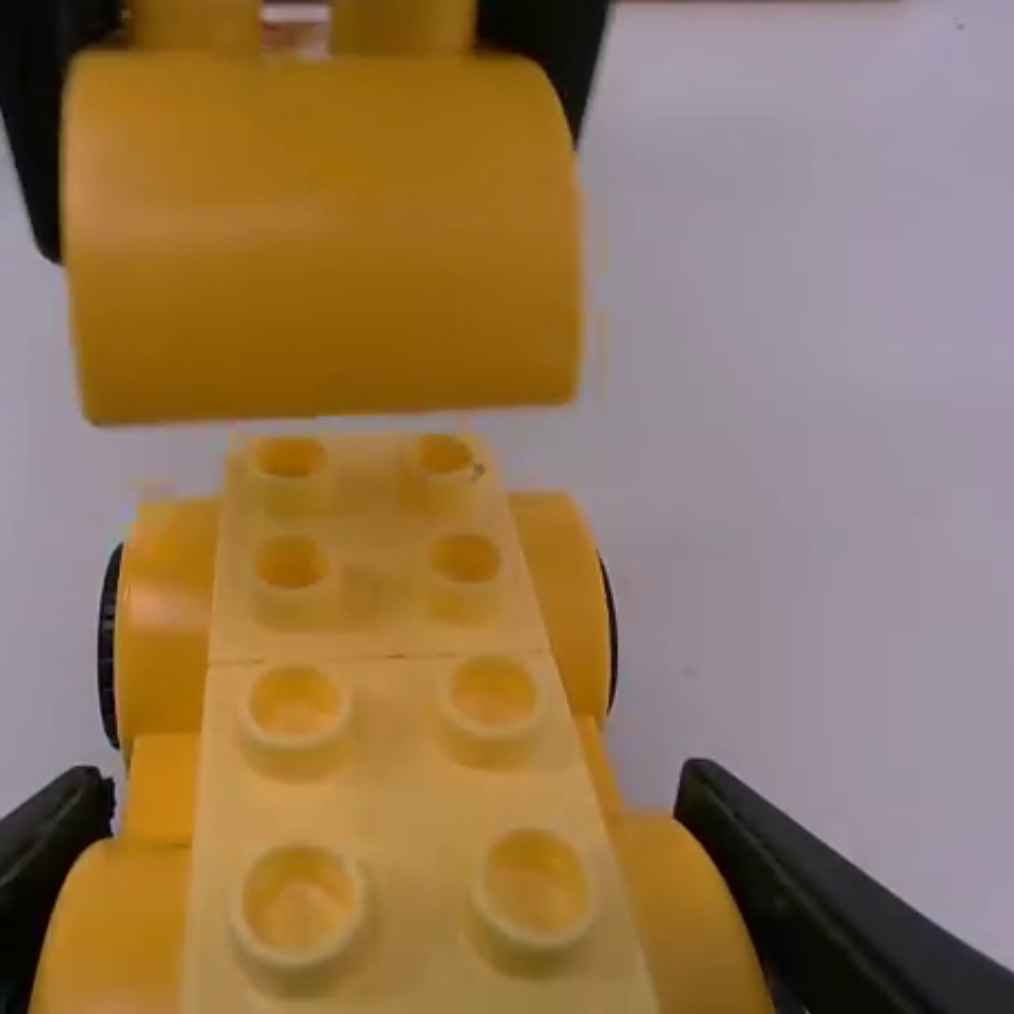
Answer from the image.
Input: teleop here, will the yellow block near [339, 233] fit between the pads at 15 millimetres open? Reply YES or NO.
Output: NO
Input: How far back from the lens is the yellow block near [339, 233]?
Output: around 55 millimetres
